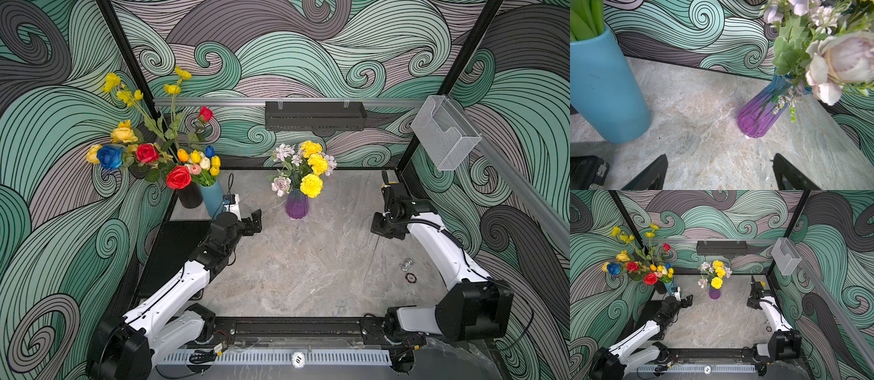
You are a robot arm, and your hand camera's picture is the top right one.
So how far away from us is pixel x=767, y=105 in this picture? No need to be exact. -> approximately 27cm
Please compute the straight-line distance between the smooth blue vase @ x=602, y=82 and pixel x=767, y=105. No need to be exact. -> approximately 31cm
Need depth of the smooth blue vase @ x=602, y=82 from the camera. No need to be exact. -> approximately 14cm
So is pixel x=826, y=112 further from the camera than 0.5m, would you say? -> yes
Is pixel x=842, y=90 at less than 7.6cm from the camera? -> no
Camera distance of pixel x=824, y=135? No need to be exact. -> approximately 47cm
